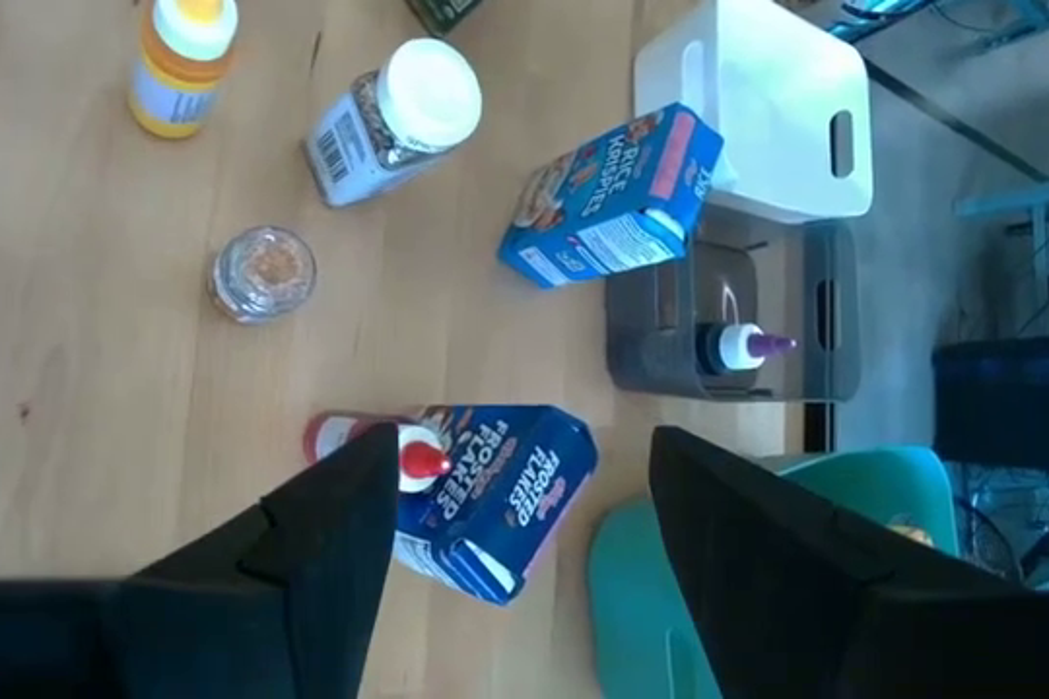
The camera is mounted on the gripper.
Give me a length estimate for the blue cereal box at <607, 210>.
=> Physically, the blue cereal box at <607, 210> is about 136 millimeters in length.
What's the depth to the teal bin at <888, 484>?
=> The camera sees the teal bin at <888, 484> at a depth of 481 millimeters.
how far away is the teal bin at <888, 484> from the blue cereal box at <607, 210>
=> The real-world distance between the blue cereal box at <607, 210> and the teal bin at <888, 484> is approximately 341 millimeters.
